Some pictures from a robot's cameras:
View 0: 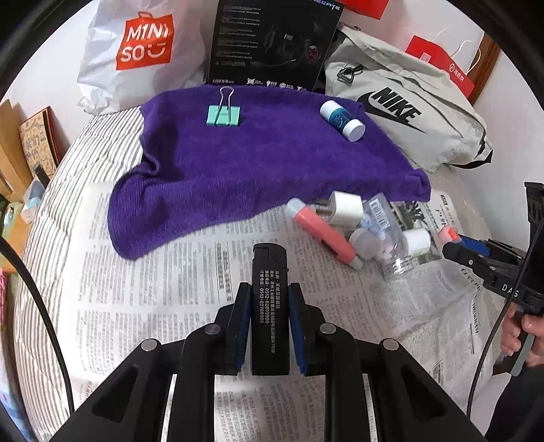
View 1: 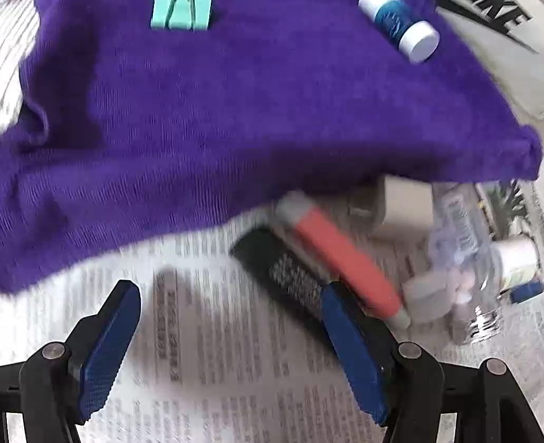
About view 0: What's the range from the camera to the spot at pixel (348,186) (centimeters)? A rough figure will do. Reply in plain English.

It's roughly 19 centimeters from the lens.

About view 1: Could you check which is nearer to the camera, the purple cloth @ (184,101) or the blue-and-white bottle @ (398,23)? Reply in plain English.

The purple cloth is nearer.

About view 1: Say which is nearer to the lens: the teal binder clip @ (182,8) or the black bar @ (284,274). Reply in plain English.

That's the black bar.

